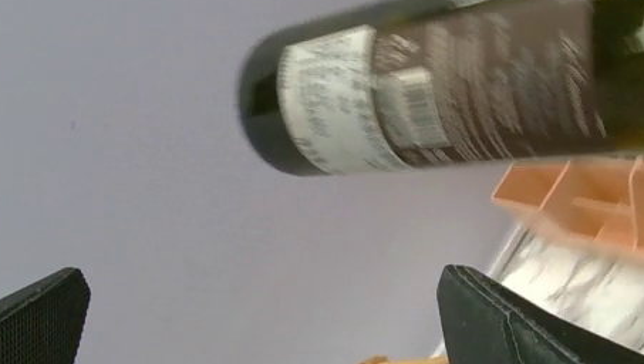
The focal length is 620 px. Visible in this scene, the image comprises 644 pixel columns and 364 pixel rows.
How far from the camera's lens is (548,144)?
0.205 meters

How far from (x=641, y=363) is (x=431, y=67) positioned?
5.38 inches

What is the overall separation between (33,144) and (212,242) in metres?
0.202

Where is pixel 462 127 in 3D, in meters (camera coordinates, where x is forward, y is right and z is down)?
(0.213, 0.048, -0.018)

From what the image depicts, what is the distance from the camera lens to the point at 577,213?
626 millimetres

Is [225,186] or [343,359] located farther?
[343,359]

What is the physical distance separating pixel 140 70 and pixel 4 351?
21.14 inches

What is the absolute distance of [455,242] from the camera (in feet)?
2.491

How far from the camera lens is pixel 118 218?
0.612 m

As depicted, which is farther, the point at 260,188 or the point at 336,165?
the point at 260,188

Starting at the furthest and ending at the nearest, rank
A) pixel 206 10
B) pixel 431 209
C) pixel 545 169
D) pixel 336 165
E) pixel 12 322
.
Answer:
pixel 431 209 → pixel 545 169 → pixel 206 10 → pixel 336 165 → pixel 12 322

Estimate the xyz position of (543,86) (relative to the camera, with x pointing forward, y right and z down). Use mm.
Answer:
(192, 67, -29)

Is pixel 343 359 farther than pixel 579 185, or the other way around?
pixel 343 359

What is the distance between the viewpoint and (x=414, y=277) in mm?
743

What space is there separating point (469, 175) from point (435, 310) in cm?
17.0

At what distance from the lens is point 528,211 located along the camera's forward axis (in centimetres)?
64.7

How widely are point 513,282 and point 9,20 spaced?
0.590 metres

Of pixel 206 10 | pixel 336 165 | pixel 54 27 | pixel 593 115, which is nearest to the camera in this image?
pixel 593 115

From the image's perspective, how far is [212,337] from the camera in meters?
0.661

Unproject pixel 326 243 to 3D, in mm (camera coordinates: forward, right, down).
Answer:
(697, 4, 70)

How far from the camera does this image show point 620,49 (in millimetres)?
179

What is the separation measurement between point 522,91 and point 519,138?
19mm

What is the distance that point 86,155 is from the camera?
0.594 m
